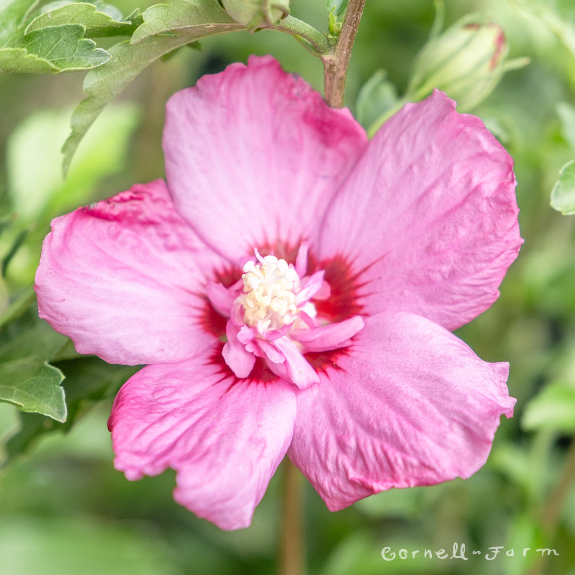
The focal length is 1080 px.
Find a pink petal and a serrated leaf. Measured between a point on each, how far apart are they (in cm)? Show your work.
Pink petal: at (427, 215), depth ~ 19.2 cm
Serrated leaf: at (124, 74), depth ~ 18.3 cm
Gap in the image plane ~ 5.7 cm
Depth gap = 19.2 - 18.3 = 0.9 cm
Distance = sqrt(gap in the image plane**2 + depth gap**2) = sqrt(5.7**2 + 0.9**2) = 5.8 cm
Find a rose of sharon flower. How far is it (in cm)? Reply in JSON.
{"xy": [294, 295], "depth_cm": 20.0}
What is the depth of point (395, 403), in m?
0.181
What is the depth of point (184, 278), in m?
0.202
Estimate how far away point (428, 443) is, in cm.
17.4
